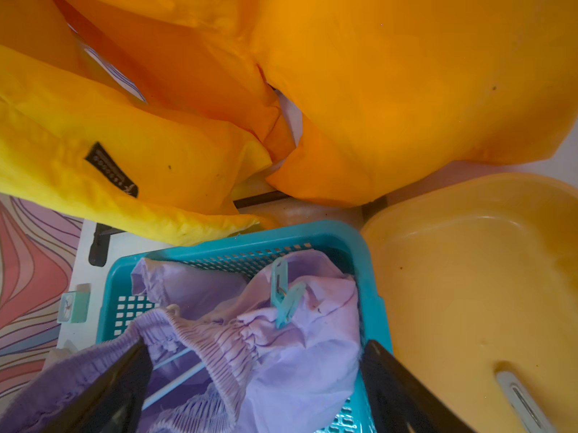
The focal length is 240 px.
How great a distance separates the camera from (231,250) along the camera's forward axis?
0.256 metres

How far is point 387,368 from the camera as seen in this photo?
0.085 meters

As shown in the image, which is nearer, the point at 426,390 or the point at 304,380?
the point at 426,390

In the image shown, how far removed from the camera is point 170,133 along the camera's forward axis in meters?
0.189

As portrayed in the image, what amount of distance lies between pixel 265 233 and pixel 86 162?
0.156 m

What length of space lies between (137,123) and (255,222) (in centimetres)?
14.2

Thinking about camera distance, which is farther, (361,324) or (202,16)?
(361,324)

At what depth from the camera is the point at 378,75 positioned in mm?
127

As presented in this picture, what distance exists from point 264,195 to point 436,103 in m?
0.259

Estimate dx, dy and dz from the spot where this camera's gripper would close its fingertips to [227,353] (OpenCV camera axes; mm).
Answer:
(-33, 43, 78)

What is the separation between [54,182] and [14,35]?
0.554 feet

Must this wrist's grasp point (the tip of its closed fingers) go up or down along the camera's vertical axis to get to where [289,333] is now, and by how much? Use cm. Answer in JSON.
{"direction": "down", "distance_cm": 3.4}

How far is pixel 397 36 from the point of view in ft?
0.352

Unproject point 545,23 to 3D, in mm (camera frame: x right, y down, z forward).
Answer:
(97, -69, 108)

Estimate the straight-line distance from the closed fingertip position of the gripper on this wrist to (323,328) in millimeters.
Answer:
102

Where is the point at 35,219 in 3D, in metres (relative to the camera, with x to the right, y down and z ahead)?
(-0.638, 0.007, 0.530)

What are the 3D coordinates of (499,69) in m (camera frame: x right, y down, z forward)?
(0.093, -0.061, 0.122)

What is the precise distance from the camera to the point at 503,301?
0.821 ft

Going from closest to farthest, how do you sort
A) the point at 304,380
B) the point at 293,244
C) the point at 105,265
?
the point at 304,380
the point at 293,244
the point at 105,265

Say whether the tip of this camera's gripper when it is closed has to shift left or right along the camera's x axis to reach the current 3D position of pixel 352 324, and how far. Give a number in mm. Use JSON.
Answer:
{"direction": "right", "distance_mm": 58}

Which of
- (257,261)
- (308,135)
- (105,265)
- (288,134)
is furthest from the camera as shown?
(105,265)

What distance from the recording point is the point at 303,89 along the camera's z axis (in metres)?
0.204

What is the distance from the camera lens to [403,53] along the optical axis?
0.111 m

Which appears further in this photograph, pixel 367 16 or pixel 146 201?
pixel 146 201

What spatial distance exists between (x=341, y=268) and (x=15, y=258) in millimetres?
735

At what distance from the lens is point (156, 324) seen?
0.186 meters

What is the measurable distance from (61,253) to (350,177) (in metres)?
0.759
